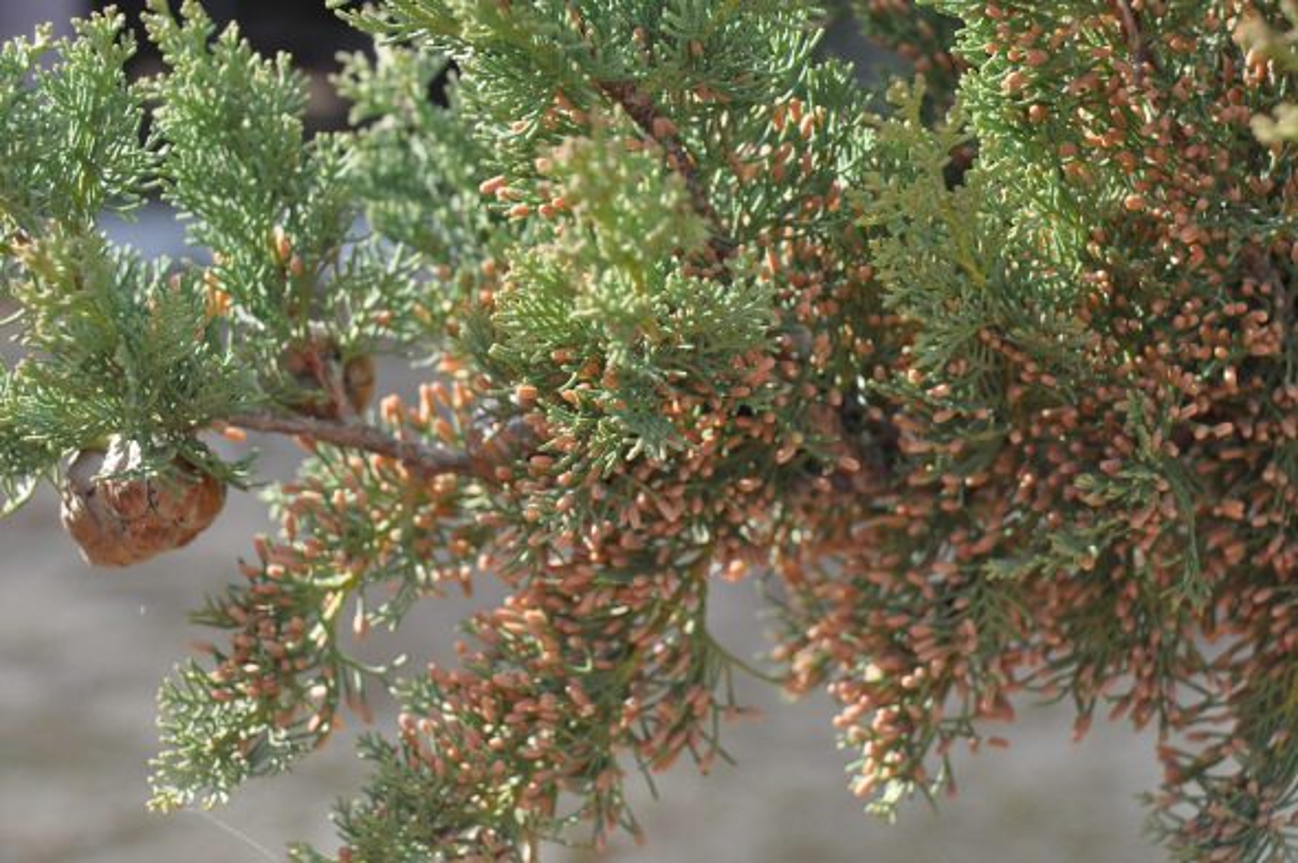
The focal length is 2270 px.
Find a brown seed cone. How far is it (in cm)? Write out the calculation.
Pixel: (133, 507)
Edges: (62, 507), (218, 509)
Size in the image = √((218 - 62)² + (509 - 507)²) = 156 px
Actual size ≈ 2.3 cm
Distance = focal length × actual size / size in the image = 2270 × 2.3 / 156 = 33.5 cm
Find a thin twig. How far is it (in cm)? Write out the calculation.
Pixel: (359, 441)
Edges: (229, 417), (469, 465)
Size in the image = √((469 - 229)² + (465 - 417)²) = 245 px
Actual size ≈ 3.9 cm
Distance = focal length × actual size / size in the image = 2270 × 3.9 / 245 = 36.1 cm
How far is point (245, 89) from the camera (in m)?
0.37
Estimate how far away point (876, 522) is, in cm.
37.2
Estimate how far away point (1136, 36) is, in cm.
32.3
